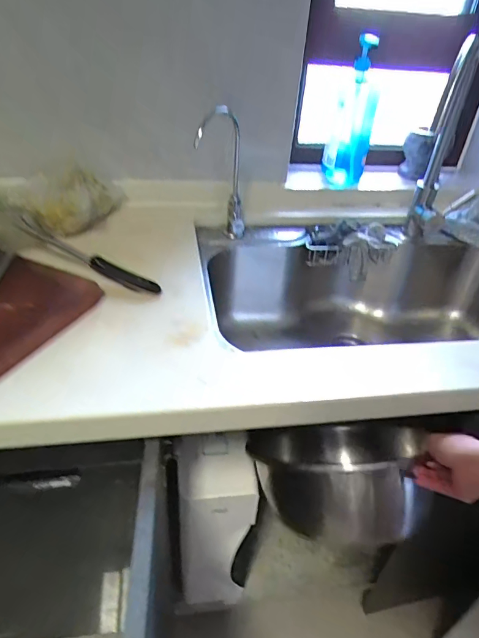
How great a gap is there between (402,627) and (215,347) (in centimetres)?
88.5

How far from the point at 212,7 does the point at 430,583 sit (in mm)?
1393

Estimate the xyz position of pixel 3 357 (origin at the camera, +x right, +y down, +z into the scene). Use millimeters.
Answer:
(-273, 44, 493)

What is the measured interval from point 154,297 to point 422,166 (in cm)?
79.1

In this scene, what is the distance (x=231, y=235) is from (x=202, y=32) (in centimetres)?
50.8

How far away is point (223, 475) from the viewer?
72.7 cm

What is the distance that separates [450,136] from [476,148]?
0.131 meters

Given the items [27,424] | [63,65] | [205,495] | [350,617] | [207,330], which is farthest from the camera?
[350,617]

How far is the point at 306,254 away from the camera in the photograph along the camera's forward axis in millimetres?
908

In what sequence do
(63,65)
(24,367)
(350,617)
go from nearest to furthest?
(24,367) < (63,65) < (350,617)

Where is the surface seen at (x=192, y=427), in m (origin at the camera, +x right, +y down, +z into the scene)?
(-0.053, 0.124, 0.485)

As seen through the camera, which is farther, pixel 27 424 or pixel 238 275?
pixel 238 275

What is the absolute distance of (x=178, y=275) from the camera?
0.694 meters

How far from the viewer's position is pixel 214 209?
35.97 inches

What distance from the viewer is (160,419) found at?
1.553 feet

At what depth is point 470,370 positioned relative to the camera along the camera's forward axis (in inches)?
21.75

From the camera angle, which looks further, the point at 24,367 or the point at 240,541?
the point at 240,541

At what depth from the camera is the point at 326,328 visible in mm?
988

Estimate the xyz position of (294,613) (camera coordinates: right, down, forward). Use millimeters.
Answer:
(126, 666, 964)

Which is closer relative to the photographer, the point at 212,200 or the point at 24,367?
the point at 24,367

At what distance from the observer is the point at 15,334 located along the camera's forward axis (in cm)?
51.8

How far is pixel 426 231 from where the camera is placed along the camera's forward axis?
0.914m

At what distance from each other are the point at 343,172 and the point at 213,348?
28.17 inches
